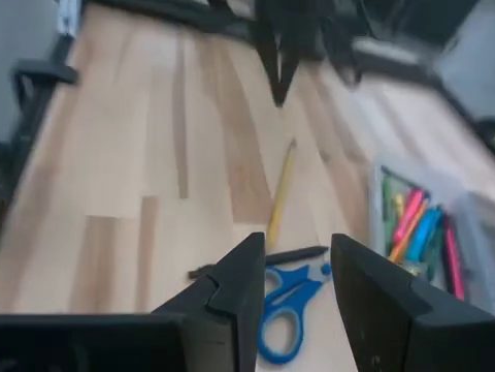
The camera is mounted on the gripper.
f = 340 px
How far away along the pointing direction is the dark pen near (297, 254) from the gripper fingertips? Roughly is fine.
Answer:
The dark pen near (297, 254) lies ahead of the gripper tips, along the gripper axis, by 19 centimetres.
